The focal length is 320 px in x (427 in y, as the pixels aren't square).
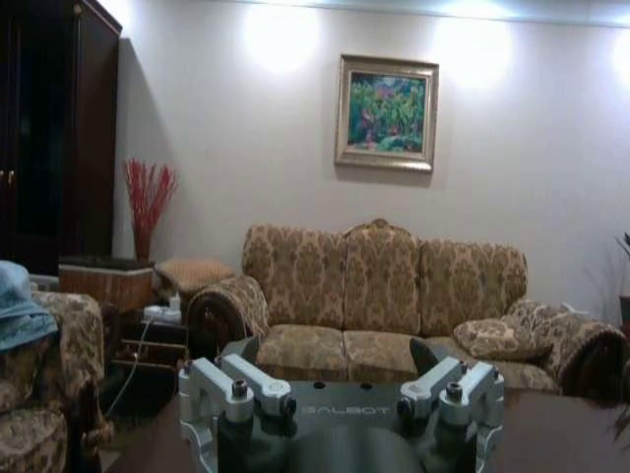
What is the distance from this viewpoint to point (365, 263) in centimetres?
230.4

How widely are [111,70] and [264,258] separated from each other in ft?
5.546

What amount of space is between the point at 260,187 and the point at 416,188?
127.3cm

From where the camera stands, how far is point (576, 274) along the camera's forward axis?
2584mm

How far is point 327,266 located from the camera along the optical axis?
229.9cm

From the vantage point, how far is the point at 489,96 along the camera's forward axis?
2593 millimetres

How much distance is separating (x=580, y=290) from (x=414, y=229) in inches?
55.14

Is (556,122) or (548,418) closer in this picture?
(548,418)

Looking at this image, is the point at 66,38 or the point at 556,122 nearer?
the point at 66,38

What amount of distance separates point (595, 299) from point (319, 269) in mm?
2272

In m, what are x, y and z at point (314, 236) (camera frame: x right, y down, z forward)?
(-0.031, -0.012, 2.343)

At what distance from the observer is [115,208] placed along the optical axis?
262.5 cm

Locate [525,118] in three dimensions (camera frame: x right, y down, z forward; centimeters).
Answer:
(168.2, -73.3, 258.9)

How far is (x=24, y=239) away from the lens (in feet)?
7.292

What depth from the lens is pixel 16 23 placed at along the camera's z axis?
86.79 inches

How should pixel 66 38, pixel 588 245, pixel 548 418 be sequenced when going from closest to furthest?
pixel 548 418, pixel 66 38, pixel 588 245

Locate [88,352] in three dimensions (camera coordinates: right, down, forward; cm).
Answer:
(-85.4, 31.5, 117.7)

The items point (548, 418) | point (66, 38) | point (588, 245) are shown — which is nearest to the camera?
point (548, 418)

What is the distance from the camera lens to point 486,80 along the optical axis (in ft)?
8.505

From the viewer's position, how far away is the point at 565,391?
164.3 centimetres

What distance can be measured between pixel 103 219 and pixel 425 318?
252.6 centimetres

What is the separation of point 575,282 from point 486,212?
840 mm
